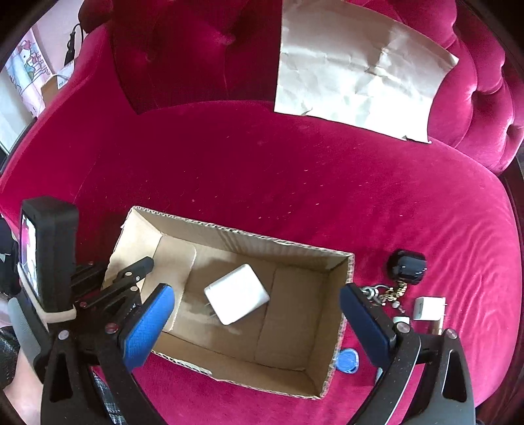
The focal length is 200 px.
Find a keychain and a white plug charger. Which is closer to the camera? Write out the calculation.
Keychain: at (386, 294), depth ≈ 18.2 cm
White plug charger: at (237, 298), depth ≈ 15.3 cm
Comparison: 15.3 < 18.2
Closer to the camera: white plug charger
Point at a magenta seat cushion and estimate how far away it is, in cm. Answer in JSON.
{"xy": [278, 183], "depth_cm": 24.6}
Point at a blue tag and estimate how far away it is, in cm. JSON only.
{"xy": [348, 360], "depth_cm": 16.0}
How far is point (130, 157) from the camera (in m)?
0.291
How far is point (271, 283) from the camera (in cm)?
19.8
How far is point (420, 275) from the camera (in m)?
0.159
